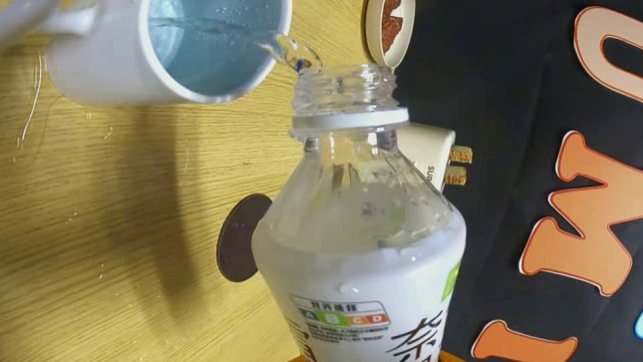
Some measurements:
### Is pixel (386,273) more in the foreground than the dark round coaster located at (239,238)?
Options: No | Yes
Yes

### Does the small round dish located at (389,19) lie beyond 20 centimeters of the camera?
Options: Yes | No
Yes

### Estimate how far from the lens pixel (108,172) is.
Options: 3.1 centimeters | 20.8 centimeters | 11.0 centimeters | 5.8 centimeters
20.8 centimeters

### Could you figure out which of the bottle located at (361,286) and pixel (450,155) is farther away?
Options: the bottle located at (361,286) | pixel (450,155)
pixel (450,155)

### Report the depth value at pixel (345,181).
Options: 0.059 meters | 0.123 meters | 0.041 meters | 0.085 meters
0.085 meters

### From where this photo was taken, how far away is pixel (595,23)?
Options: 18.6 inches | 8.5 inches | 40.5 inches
18.6 inches

